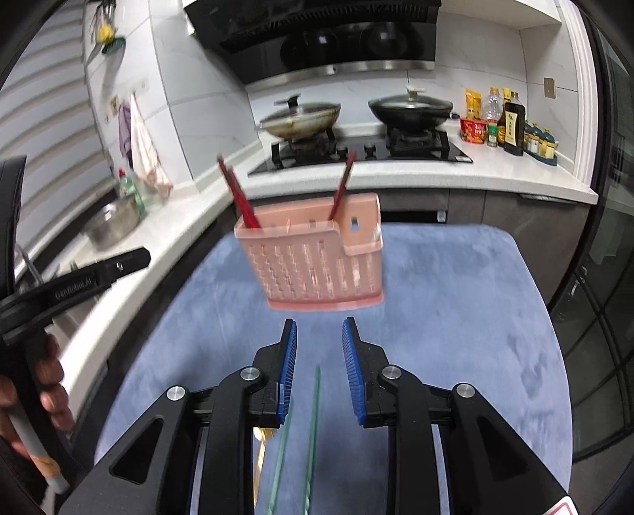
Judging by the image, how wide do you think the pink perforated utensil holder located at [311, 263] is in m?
0.176 metres
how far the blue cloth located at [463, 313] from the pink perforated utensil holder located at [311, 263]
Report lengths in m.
0.232 metres
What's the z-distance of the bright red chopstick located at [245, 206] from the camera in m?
0.331 metres
